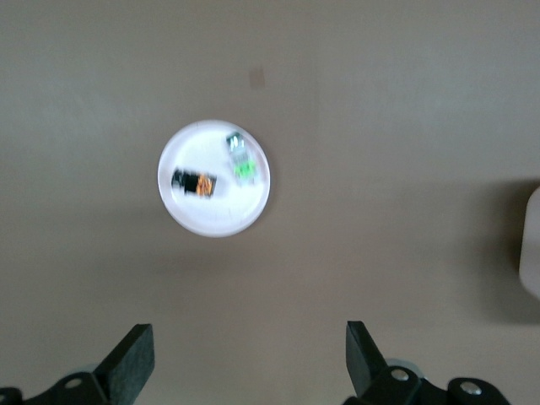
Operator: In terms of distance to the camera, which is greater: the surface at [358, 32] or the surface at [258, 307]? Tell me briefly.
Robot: Farther: the surface at [258, 307]
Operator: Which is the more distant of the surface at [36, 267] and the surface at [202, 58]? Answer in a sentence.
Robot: The surface at [36, 267], it's more distant.
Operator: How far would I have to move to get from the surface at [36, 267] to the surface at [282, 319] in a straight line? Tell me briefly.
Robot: Straight line: 18.2 inches.
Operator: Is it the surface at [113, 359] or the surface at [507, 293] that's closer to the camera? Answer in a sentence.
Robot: The surface at [113, 359] is the nearer one.
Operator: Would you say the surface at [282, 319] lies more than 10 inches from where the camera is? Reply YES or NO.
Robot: YES
